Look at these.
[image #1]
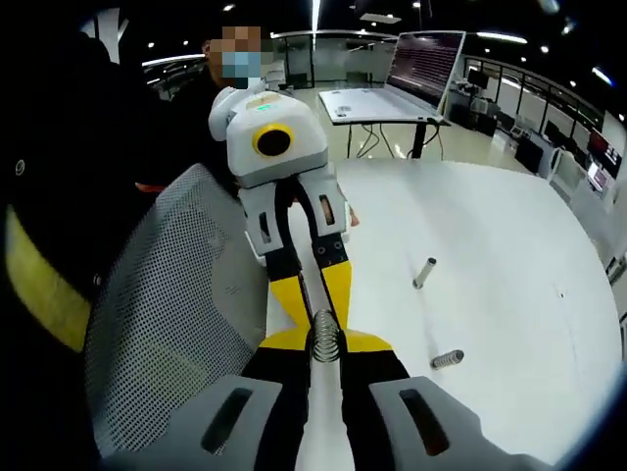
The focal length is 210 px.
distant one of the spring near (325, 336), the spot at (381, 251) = the spot at (381, 251)
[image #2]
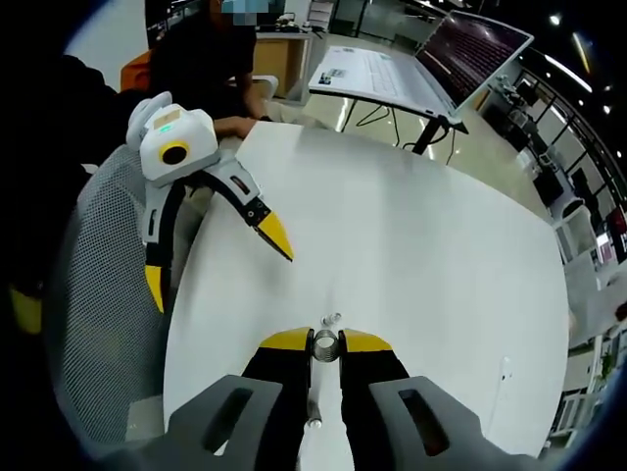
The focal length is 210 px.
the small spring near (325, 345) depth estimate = 0.113 m
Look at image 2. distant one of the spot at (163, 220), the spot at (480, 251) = the spot at (480, 251)
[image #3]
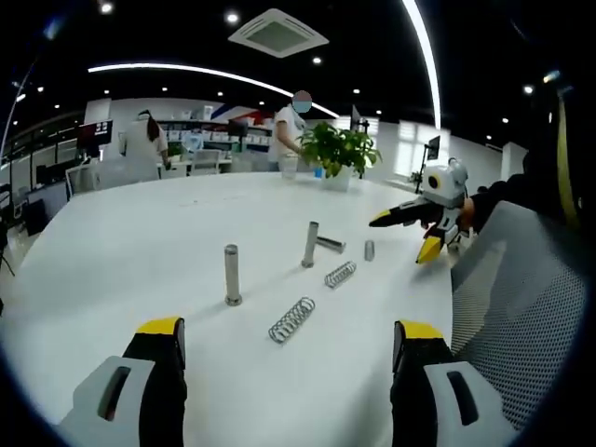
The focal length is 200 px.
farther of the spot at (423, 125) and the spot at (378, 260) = the spot at (423, 125)
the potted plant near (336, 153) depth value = 0.818 m
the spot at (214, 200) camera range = 0.521 m
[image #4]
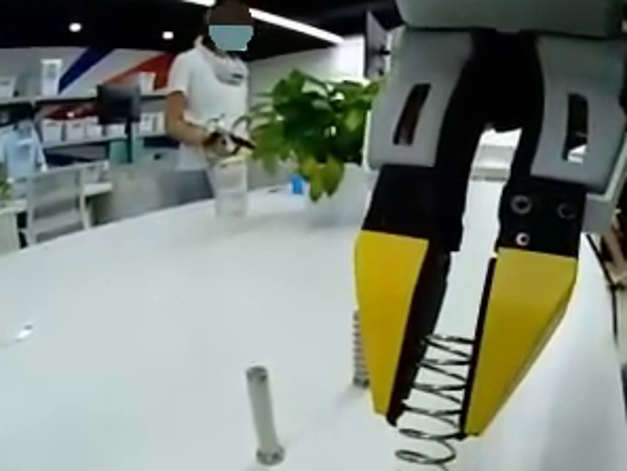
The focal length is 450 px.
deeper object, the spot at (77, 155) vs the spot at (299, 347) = the spot at (77, 155)
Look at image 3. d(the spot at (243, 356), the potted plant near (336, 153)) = 0.854 m
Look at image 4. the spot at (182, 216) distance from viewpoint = 1.211 m
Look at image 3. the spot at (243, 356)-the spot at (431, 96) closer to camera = the spot at (243, 356)
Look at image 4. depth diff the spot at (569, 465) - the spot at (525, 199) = 0.089 m
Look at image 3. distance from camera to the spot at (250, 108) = 5.221 m
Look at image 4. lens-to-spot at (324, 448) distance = 0.244 m
